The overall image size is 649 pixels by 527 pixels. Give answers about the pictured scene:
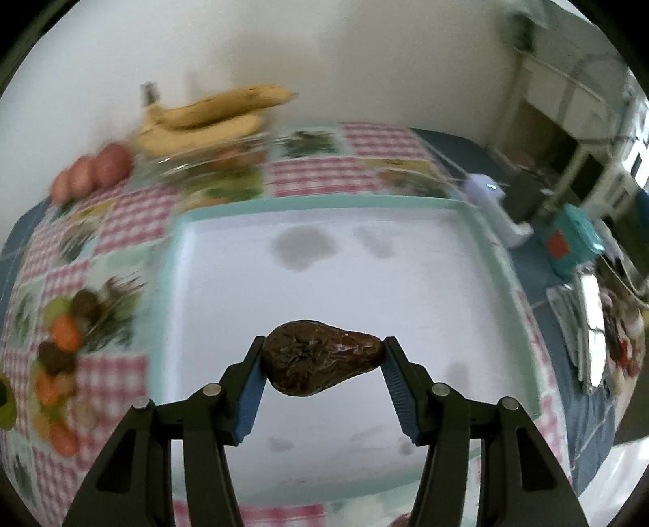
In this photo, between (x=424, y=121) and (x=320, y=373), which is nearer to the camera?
(x=320, y=373)

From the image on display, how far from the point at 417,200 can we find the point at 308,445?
234 mm

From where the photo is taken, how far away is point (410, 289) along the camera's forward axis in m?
0.21

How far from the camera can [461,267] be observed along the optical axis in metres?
0.22

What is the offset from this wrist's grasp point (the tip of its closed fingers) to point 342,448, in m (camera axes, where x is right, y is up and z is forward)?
(0.012, -0.081, 0.013)

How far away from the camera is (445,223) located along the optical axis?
24.5 cm

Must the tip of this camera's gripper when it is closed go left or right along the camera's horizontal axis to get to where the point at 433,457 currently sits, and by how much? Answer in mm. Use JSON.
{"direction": "right", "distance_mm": 26}

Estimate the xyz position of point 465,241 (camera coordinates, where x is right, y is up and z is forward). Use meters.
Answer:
(0.153, 0.040, 0.234)

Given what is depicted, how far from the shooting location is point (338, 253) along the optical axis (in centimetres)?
22.0

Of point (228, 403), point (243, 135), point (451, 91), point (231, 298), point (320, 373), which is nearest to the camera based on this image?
point (228, 403)

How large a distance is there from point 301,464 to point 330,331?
0.375 feet

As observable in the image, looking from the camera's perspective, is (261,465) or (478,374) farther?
(478,374)

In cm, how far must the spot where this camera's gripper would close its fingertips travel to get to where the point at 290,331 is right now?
4.1

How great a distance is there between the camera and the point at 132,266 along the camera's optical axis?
8.15 inches

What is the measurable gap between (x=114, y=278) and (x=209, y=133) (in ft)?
0.65

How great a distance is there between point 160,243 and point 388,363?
0.803ft

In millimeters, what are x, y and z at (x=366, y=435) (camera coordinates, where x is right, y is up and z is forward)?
(30, -109, 147)

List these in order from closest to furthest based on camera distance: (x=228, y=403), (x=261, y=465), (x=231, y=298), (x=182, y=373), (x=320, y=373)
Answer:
(x=228, y=403)
(x=320, y=373)
(x=261, y=465)
(x=182, y=373)
(x=231, y=298)

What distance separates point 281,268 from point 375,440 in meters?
0.15

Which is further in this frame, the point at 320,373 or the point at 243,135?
the point at 243,135

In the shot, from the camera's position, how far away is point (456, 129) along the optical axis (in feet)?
1.35

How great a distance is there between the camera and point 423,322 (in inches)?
7.55

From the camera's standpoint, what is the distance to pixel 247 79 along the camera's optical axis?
0.29m

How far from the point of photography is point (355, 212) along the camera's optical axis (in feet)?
0.76

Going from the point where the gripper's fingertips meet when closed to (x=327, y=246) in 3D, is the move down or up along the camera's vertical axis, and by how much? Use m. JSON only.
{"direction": "up", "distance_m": 0.066}

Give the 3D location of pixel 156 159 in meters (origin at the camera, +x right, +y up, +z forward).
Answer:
(-0.200, 0.143, 0.225)

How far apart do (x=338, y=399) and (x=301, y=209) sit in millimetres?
163
